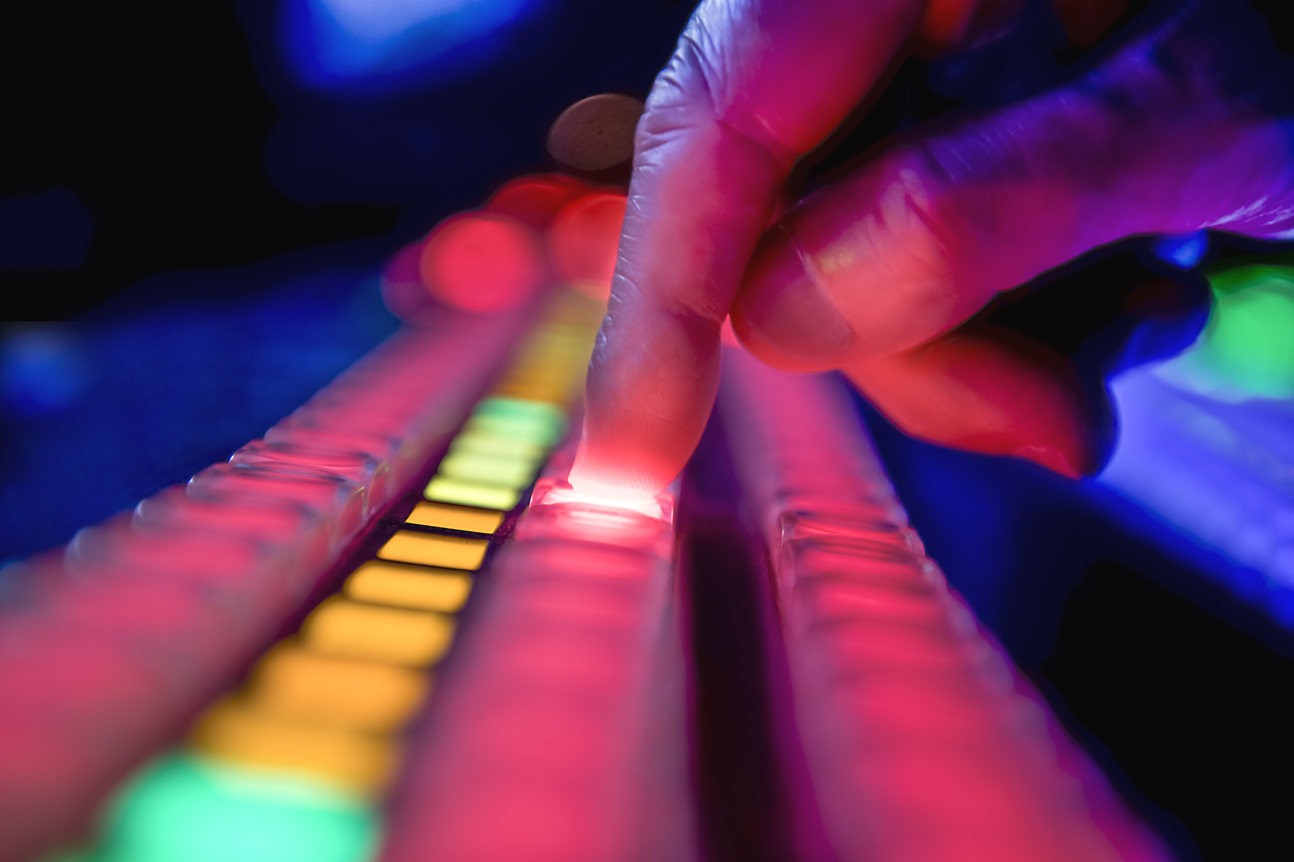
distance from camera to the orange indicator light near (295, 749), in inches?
Roughly 2.4 in.

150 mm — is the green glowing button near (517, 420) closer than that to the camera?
yes

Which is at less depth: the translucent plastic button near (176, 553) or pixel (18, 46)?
The translucent plastic button near (176, 553), by the look of it.

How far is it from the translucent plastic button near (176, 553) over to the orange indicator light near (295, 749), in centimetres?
Somewhere around 2.1 cm.

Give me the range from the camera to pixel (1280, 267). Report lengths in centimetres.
I'd say 14.6 cm.

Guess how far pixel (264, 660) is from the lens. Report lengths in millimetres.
About 67 mm from the camera.

